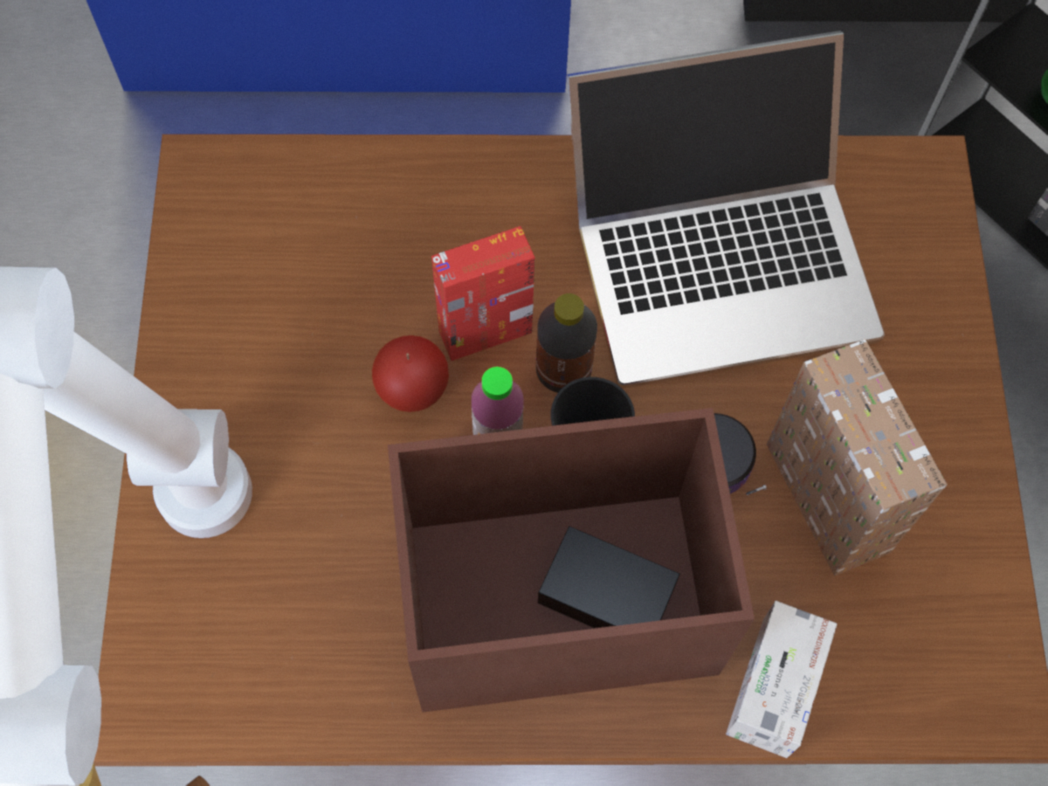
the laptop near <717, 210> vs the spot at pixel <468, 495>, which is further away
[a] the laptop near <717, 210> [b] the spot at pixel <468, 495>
[a] the laptop near <717, 210>
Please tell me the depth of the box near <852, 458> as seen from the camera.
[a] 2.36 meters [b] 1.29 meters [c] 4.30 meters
[b] 1.29 meters
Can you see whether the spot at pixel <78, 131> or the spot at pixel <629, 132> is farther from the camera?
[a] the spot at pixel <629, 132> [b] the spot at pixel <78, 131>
[b] the spot at pixel <78, 131>
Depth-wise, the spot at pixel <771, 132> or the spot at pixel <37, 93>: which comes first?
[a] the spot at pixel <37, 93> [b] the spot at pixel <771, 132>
[b] the spot at pixel <771, 132>
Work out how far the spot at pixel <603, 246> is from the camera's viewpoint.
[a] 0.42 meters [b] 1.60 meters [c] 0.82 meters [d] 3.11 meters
[b] 1.60 meters
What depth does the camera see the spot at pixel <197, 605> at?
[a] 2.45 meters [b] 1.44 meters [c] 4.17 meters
[b] 1.44 meters
